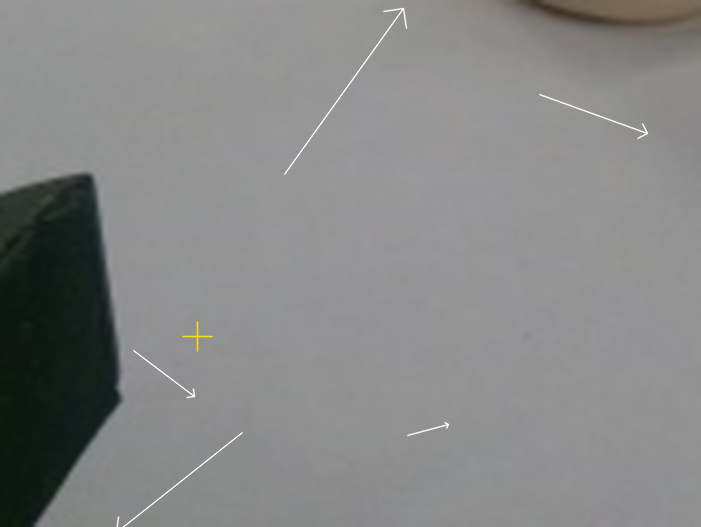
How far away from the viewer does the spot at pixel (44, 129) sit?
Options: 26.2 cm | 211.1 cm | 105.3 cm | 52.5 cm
26.2 cm
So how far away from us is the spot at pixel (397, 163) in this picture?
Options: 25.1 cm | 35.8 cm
25.1 cm
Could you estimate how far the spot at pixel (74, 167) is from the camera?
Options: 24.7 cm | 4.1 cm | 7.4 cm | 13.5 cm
24.7 cm
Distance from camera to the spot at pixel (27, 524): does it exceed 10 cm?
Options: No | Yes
No
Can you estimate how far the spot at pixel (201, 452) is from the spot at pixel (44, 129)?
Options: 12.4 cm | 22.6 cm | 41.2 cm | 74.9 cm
12.4 cm
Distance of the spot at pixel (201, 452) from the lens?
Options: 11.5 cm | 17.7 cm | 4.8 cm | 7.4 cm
17.7 cm
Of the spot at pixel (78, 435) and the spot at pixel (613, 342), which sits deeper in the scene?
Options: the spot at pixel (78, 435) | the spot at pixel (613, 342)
the spot at pixel (613, 342)
